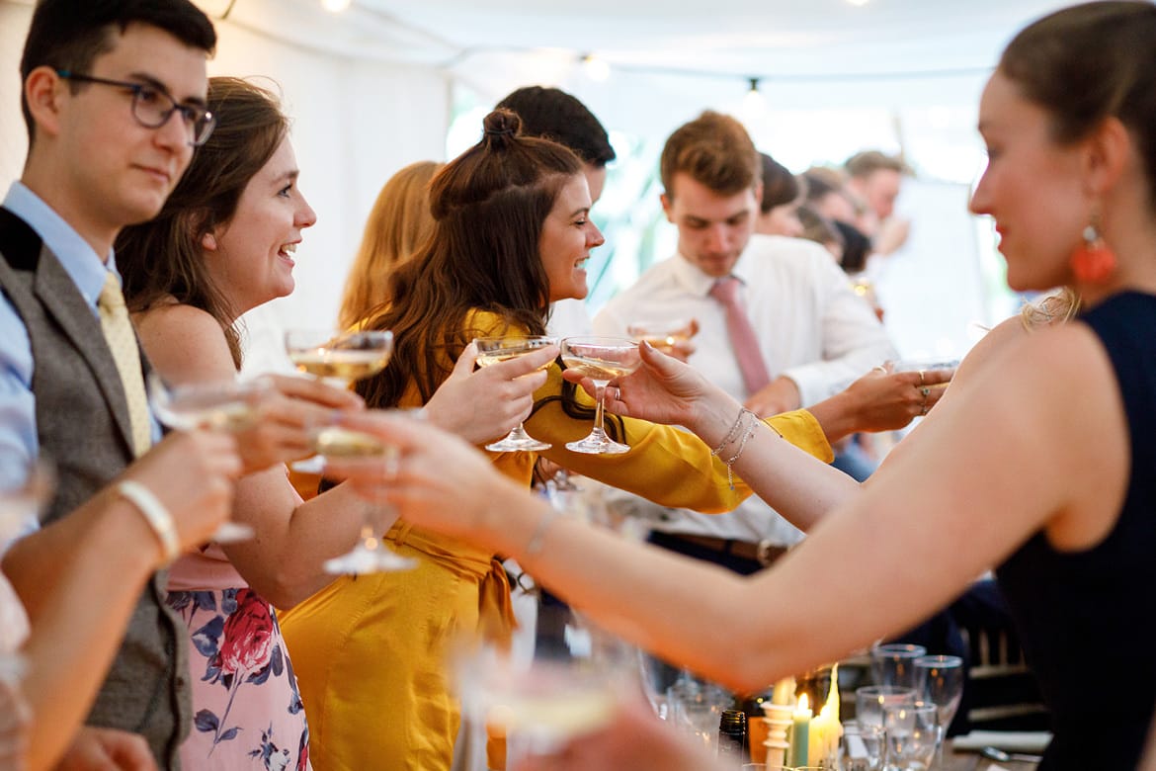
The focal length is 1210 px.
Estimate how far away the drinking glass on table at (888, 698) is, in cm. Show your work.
Edge pixels: (855, 697), (917, 697)
Real size ≈ 12.9 cm
Size in the image = 917 - 855 = 62 px
Distance from the camera = focal length × real size / size in the image = 1210 × 12.9 / 62 = 251.8 cm
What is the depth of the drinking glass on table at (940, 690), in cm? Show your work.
Edge pixels: (942, 654), (946, 735)
Real size ≈ 18.9 cm
Size in the image = √((946 - 942)² + (735 - 654)²) = 81 px
Distance from the camera = focal length × real size / size in the image = 1210 × 18.9 / 81 = 282.3 cm
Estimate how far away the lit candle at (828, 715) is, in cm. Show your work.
Edge pixels: (831, 667), (828, 764)
Real size ≈ 19.1 cm
Size in the image = √((831 - 828)² + (764 - 667)²) = 97 px
Distance from the camera = focal length × real size / size in the image = 1210 × 19.1 / 97 = 238.3 cm
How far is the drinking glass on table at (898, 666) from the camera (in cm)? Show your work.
Edge pixels: (870, 654), (925, 654)
Real size ≈ 12.9 cm
Size in the image = 925 - 870 = 55 px
Distance from the camera = focal length × real size / size in the image = 1210 × 12.9 / 55 = 283.8 cm
